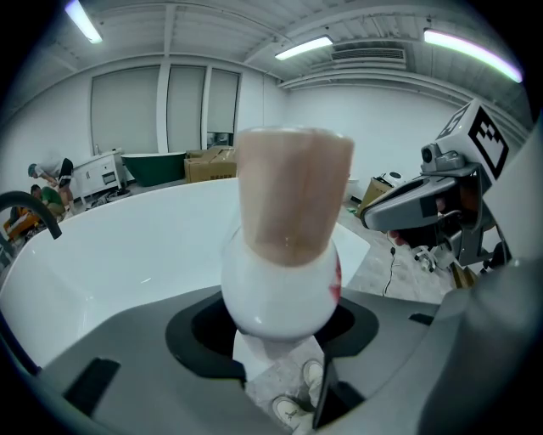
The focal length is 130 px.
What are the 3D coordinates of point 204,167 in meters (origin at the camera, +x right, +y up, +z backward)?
(-0.990, 0.742, -1.705)

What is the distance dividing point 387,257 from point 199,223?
6.208 ft

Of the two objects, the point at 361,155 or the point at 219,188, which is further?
the point at 361,155

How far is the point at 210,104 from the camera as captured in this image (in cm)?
229.4

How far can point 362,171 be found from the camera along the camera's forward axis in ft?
7.58

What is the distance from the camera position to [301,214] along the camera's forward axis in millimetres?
71

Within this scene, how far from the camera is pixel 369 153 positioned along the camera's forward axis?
82.09 inches

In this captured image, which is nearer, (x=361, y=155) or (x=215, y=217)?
(x=215, y=217)

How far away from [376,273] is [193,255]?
155.3 cm

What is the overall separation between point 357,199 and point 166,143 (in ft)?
14.63

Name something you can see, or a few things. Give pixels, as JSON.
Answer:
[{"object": "bottle", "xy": [284, 245]}, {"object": "tub", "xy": [127, 245]}]

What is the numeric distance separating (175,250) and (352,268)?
825 mm

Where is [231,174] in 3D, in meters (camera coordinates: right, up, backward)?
(-0.682, 0.727, -2.040)

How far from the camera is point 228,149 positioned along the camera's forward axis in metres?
1.85

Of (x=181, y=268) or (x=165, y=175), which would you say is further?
(x=165, y=175)

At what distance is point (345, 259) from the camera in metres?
0.36

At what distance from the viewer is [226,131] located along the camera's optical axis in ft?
9.57

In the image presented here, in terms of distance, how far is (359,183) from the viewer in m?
2.44
